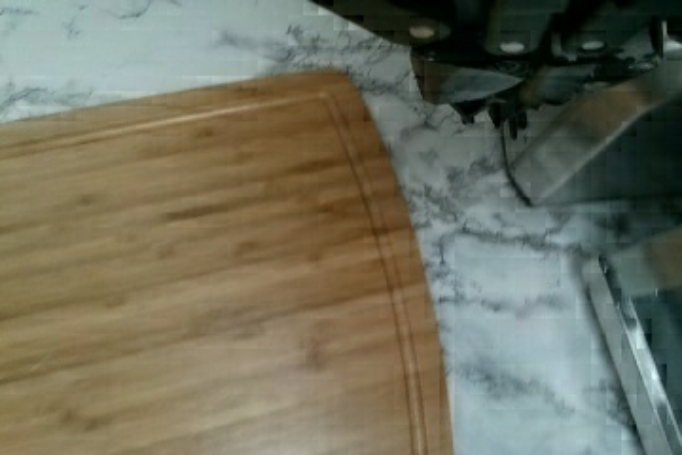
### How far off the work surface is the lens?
The camera is 0.38 m above the work surface.

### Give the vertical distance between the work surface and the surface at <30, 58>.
Relative to the work surface, the height of the surface at <30, 58> is 0.00 m.

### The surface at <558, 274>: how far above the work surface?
Relative to the work surface, the height of the surface at <558, 274> is 0.00 m.

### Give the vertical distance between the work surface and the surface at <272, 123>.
Relative to the work surface, the height of the surface at <272, 123> is 0.02 m.

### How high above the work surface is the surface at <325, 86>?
The surface at <325, 86> is 0.02 m above the work surface.

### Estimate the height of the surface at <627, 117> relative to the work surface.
Measured up from the work surface, the surface at <627, 117> is at 0.14 m.

